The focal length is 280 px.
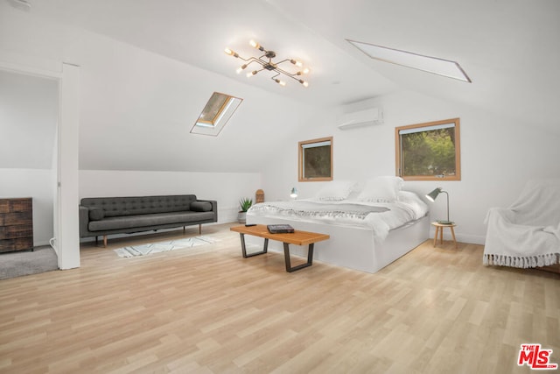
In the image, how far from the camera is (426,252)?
392 cm

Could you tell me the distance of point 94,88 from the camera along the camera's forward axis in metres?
3.88

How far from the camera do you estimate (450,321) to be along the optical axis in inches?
78.8

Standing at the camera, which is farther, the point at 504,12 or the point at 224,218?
the point at 224,218

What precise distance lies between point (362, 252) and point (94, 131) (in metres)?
4.48

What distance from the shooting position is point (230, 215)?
718cm

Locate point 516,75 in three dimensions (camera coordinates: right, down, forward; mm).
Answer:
(1695, -796, 1974)

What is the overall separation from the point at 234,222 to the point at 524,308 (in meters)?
5.94

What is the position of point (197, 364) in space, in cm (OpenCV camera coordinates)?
(-46, 99, 154)

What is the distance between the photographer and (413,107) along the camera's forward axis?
500 centimetres

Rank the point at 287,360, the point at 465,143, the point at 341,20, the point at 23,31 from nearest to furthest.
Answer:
the point at 287,360
the point at 341,20
the point at 23,31
the point at 465,143

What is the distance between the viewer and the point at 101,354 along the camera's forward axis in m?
1.66

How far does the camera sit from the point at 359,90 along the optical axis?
511 centimetres

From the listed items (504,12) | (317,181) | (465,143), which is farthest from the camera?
(317,181)

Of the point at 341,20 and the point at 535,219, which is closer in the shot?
the point at 341,20

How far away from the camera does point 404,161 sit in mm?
5223

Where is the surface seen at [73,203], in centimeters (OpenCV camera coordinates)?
(-248, 20, 332)

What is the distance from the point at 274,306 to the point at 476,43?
2290 millimetres

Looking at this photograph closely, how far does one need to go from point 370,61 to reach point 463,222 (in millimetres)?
3097

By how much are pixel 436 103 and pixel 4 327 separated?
5.95 m

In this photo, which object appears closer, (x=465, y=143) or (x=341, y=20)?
(x=341, y=20)

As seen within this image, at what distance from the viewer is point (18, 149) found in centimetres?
422

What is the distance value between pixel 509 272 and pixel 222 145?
5.26m
